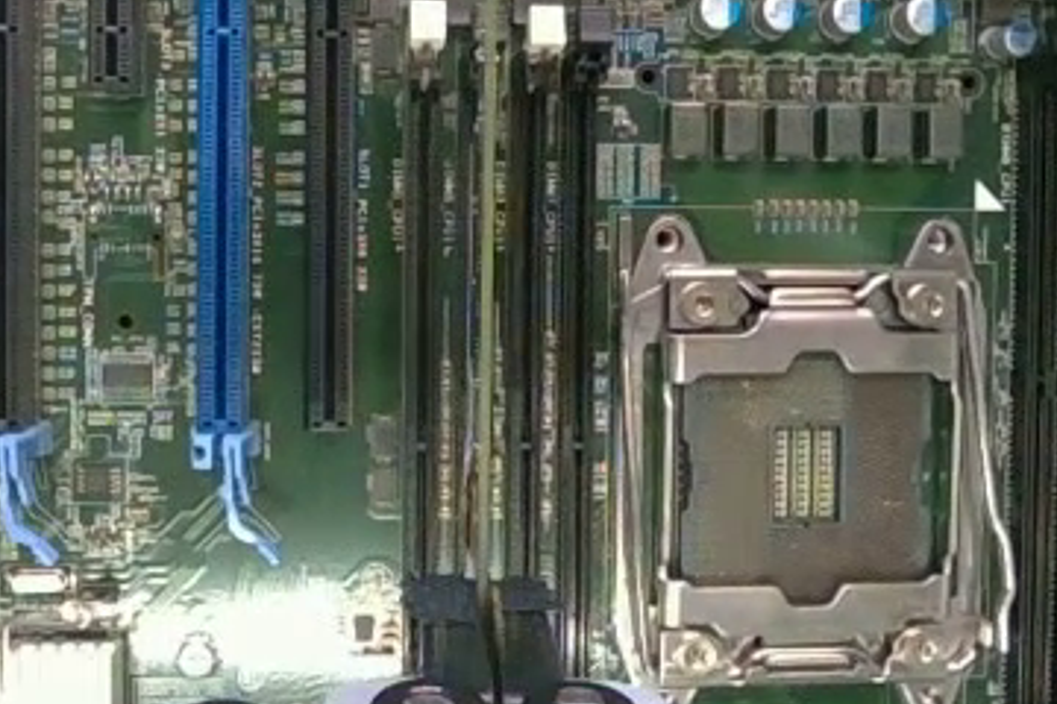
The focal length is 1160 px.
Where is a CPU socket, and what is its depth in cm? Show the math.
Location: (808, 508)
Endpoints: (810, 682), (819, 269)
Size in the image = √((819 − 810)² + (682 − 269)²) = 413 px
True size ≈ 8.3 cm
Depth = focal length × true size / size in the image = 1160 × 8.3 / 413 = 23.3 cm
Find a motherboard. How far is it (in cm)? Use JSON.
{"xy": [289, 200], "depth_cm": 22.9}
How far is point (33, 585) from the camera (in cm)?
22.7
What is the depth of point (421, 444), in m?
0.23
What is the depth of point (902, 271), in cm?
23.3
